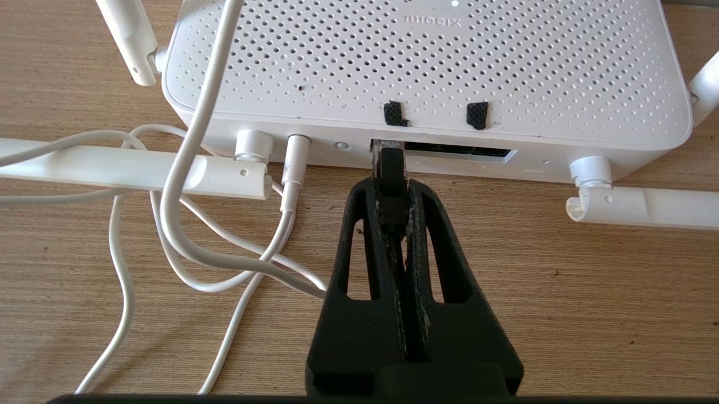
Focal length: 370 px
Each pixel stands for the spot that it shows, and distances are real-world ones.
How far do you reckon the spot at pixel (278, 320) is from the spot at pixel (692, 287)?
17.3 centimeters
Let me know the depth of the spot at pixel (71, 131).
17.3 centimeters
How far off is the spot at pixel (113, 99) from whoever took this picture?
17.9 centimeters
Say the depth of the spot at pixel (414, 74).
13.9 centimeters
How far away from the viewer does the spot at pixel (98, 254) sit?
15.6 centimeters
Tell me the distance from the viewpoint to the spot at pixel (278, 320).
14.9 centimeters
